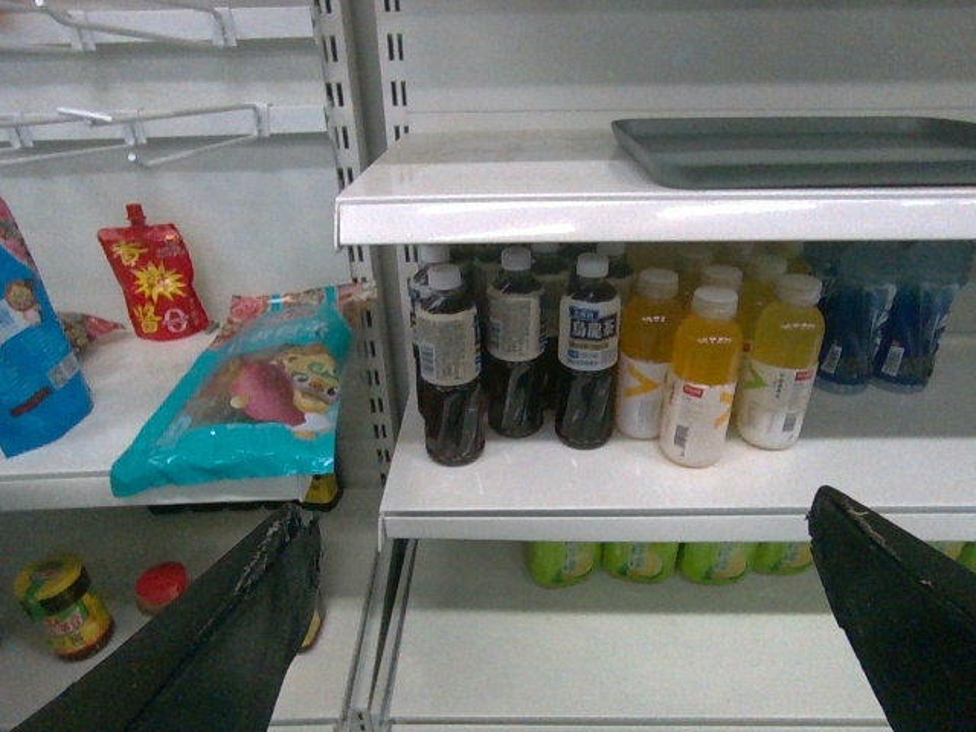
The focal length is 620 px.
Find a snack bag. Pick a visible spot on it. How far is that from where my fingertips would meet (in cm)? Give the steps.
Where the fingertips would meet: at (550, 515), depth ≈ 10.0 cm
Snack bag: at (150, 263), depth ≈ 77.9 cm
Ahead = object depth - fingertip depth = 77.9 - 10.0 = 67.9 cm
Right of the fingertips ≈ -44.9 cm
Down from the fingertips ≈ -16.7 cm
Distance = √(ahead² + right² + down²) = √(67.9² + (-44.9)² + (-16.7)²) = 83.1 cm
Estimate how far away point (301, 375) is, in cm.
63.8
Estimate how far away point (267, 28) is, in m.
0.69
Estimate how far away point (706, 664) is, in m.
0.73
